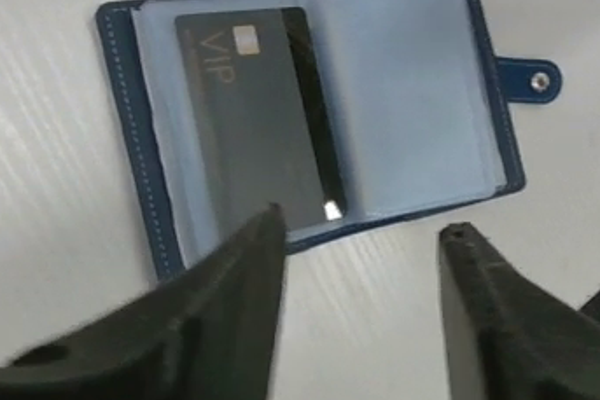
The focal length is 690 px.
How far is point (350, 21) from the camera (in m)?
0.283
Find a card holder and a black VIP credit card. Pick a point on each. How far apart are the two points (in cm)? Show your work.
Card holder: pixel (345, 98), depth: about 27.4 cm
Black VIP credit card: pixel (256, 91), depth: about 25.6 cm
Offset across the image: about 3.2 cm
Depth offset = 27.4 - 25.6 = 1.8 cm
Straight-line distance = sqrt(offset across the image^2 + depth offset^2) = sqrt(3.2^2 + 1.8^2) = 3.7 cm
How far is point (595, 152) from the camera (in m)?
0.359
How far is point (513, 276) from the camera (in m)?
0.108
